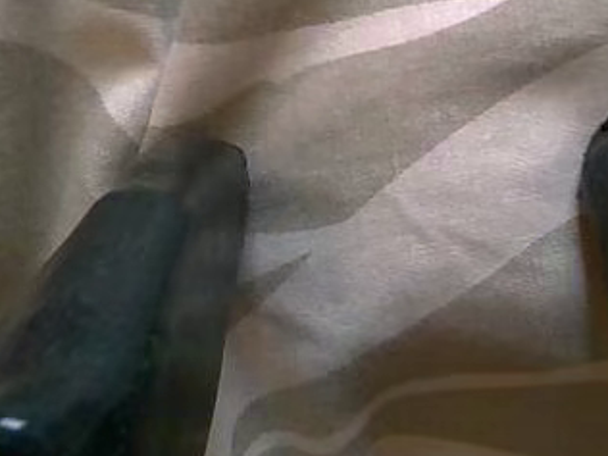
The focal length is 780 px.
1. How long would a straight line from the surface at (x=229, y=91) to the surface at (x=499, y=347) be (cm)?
5.2 centimeters
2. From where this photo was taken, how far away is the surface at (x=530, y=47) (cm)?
10.0 centimeters
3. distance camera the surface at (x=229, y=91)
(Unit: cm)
10.6 centimeters
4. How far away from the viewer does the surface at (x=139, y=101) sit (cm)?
10.6 centimeters
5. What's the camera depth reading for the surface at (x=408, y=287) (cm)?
10.7 centimeters
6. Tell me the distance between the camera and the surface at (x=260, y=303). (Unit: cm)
11.1 centimeters
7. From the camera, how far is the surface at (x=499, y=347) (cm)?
11.0 centimeters
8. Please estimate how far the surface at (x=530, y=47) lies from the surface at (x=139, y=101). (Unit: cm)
5.3 centimeters
